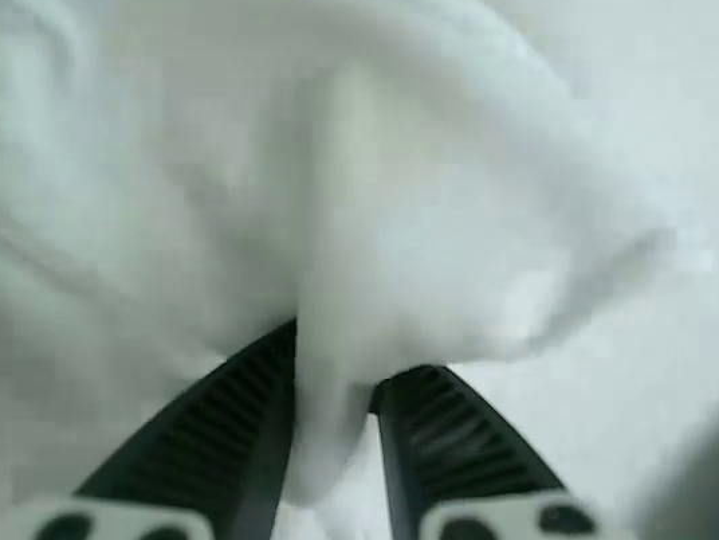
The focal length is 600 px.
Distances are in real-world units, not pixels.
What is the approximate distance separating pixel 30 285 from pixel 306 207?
66 millimetres

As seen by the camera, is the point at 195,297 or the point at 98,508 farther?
the point at 195,297

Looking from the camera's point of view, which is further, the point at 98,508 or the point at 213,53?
the point at 213,53

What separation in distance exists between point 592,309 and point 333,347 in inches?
2.41

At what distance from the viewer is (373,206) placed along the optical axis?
12.9 cm

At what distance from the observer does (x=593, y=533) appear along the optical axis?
0.07 m

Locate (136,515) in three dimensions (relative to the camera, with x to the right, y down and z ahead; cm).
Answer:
(-2.7, 3.0, 7.5)

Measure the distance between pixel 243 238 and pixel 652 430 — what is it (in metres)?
0.11

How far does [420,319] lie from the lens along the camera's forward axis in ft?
0.44

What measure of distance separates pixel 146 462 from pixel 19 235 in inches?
2.80

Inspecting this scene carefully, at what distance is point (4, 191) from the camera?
0.426 feet

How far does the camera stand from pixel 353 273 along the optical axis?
0.13m

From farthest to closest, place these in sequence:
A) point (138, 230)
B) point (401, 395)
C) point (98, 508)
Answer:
point (138, 230)
point (401, 395)
point (98, 508)

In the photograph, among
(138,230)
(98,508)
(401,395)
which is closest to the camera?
(98,508)

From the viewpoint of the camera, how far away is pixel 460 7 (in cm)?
12.0

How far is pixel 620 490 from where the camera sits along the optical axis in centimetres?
15.9

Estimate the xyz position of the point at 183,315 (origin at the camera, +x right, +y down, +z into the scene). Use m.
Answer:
(-0.040, 0.010, 0.138)

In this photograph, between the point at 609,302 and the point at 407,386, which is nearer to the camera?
the point at 407,386

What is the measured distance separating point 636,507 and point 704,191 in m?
0.08

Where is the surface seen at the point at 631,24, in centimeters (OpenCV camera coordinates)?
(5.5, -4.9, 12.0)

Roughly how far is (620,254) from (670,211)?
0.046 feet

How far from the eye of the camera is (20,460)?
155mm

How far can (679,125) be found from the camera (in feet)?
0.42
